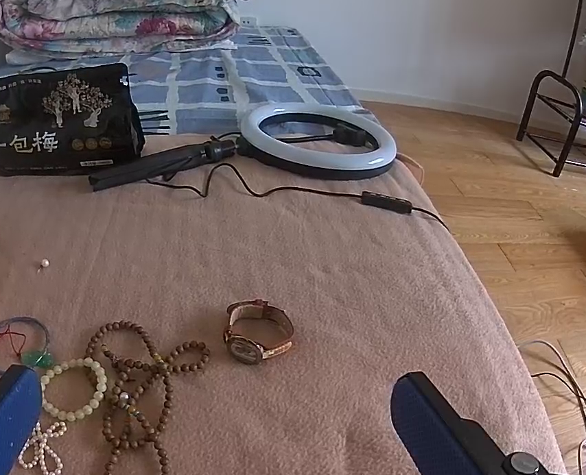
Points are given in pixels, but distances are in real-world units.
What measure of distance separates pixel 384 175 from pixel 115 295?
42.5cm

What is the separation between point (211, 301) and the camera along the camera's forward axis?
0.39m

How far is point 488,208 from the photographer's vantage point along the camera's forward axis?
1.26 metres

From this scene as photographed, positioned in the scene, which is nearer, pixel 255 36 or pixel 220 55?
pixel 220 55

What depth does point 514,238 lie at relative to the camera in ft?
3.80

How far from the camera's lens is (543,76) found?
1546 mm

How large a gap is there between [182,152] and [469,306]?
1.350 ft

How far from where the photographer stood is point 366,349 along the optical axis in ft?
1.21

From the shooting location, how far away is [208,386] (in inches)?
12.47

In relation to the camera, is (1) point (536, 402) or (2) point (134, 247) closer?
(1) point (536, 402)

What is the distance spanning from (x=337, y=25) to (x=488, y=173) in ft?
2.72

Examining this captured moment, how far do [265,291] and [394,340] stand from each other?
0.13m

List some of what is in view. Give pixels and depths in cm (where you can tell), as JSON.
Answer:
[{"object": "single loose pearl", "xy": [44, 262], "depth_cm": 38.6}, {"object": "pale bead bracelet", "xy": [75, 388]}, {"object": "white pearl strand", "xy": [41, 449]}, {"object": "wristwatch", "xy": [259, 332]}]

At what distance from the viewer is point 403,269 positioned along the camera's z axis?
0.46 meters

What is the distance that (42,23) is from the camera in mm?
925

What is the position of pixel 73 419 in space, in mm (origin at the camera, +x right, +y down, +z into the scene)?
(-161, 139, 266)

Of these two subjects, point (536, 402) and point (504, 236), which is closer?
point (536, 402)

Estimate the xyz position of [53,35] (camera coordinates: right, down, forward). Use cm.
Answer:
(-64.7, -58.5, 94.9)
